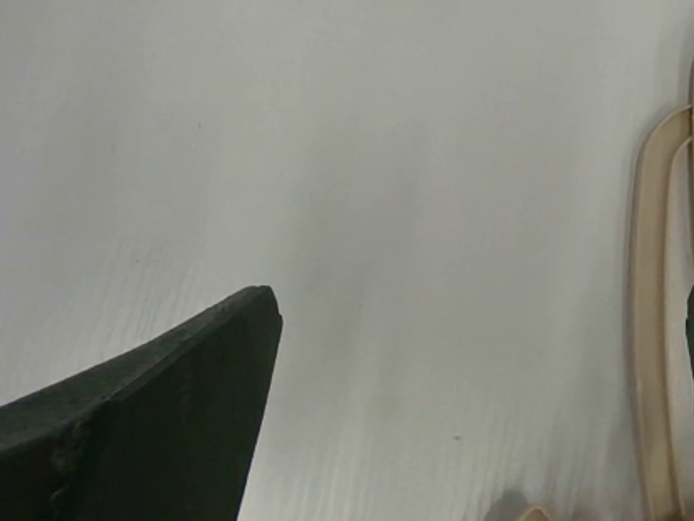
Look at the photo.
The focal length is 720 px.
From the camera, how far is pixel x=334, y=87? 0.297 m
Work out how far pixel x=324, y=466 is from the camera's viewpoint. 0.274 m
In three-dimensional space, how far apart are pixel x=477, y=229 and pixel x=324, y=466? 0.107 m
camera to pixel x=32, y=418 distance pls 0.094 m
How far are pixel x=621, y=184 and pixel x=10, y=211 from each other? 0.237 m
